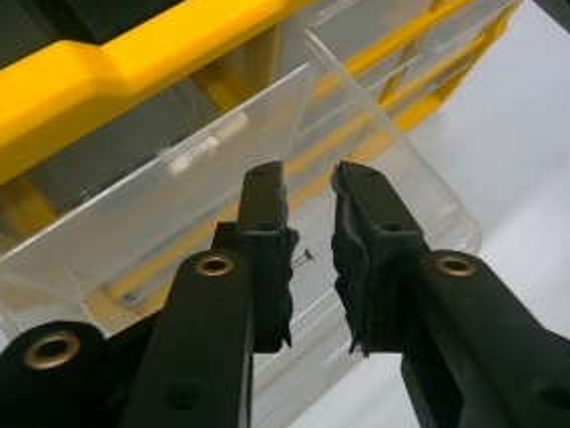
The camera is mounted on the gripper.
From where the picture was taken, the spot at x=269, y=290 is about 0.09 metres away.
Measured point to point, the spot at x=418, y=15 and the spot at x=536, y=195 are 0.31 metres apart.
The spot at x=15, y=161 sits 0.11 metres from the camera.
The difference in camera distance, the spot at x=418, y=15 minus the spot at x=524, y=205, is -0.22 metres.
